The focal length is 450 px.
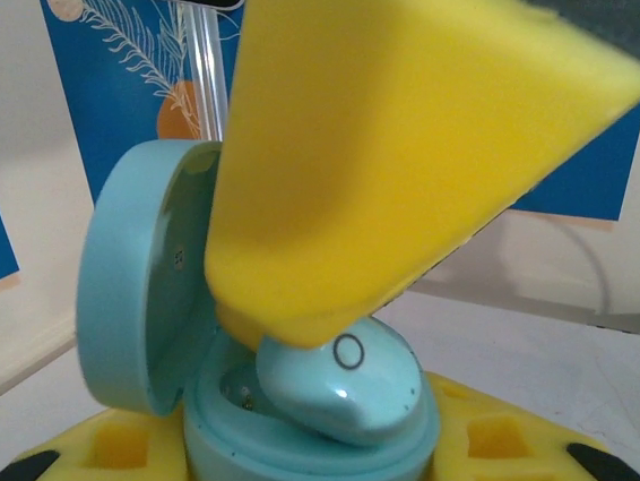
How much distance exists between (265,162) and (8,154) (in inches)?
23.78

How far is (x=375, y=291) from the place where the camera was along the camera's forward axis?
42mm

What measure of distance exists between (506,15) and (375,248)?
0.067 ft

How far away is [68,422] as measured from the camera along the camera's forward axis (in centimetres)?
47.8

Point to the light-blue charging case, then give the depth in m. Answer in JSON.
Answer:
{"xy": [316, 445], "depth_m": 0.053}

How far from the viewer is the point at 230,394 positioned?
6.2 cm

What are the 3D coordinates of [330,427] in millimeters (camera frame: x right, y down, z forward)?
(1, 22, 52)

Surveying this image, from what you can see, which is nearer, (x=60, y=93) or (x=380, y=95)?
(x=380, y=95)

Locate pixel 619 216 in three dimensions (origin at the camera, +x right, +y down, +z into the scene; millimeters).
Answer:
(398, -32, 600)

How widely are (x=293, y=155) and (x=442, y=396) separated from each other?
0.171ft

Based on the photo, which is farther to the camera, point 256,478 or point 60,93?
point 60,93

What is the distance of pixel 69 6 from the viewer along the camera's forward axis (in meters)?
0.552

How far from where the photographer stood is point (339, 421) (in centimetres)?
5.1

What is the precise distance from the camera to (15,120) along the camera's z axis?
513 millimetres

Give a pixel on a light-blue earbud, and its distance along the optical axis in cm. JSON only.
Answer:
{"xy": [338, 385], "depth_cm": 5.0}

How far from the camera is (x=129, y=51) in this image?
644mm

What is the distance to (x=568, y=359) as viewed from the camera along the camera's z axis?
1.778 ft
